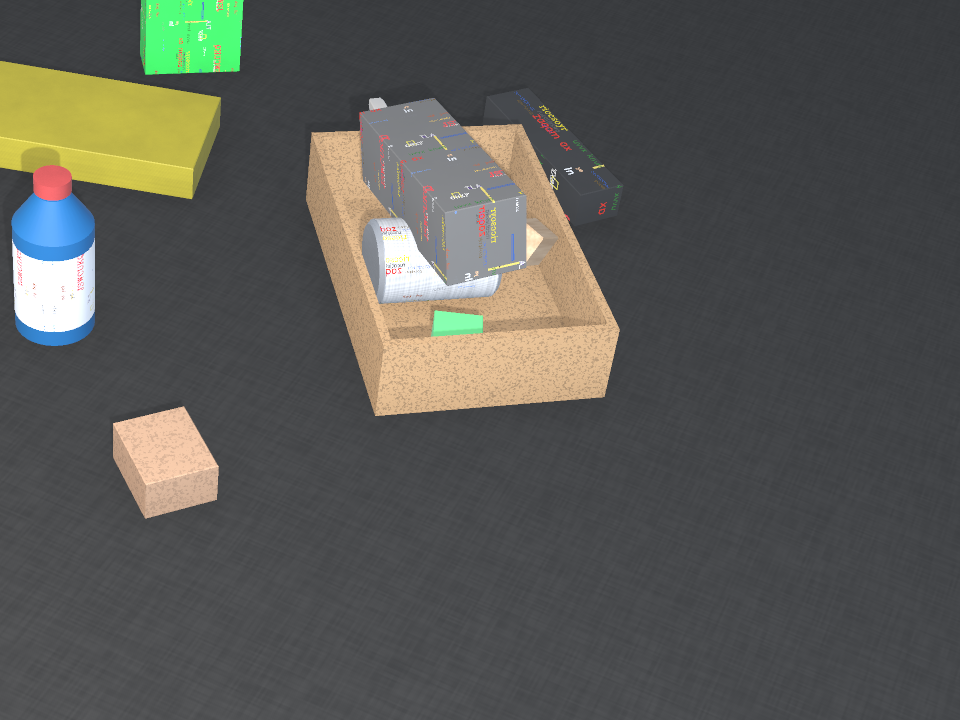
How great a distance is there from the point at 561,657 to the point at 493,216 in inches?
14.88

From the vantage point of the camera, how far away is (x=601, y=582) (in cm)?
146.4

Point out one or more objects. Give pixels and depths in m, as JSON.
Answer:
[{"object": "box", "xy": [444, 191], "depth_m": 1.579}]

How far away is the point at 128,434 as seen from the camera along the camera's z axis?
1.47 metres

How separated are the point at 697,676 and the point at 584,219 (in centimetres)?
54.9

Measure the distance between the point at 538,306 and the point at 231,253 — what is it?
10.95 inches

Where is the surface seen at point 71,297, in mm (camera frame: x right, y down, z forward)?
(-333, -51, 1562)

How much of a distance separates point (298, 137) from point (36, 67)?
258mm

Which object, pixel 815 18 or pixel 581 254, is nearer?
pixel 581 254

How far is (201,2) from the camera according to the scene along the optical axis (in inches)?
73.77

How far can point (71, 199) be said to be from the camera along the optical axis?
5.015ft

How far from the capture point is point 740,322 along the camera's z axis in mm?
1731

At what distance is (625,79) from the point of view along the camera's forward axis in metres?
2.02

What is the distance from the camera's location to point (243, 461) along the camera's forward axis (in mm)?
1514

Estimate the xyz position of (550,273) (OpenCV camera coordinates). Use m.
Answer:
(0.063, -0.078, 1.719)

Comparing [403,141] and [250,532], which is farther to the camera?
[403,141]

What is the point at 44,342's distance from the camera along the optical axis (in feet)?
5.20

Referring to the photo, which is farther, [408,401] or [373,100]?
[373,100]
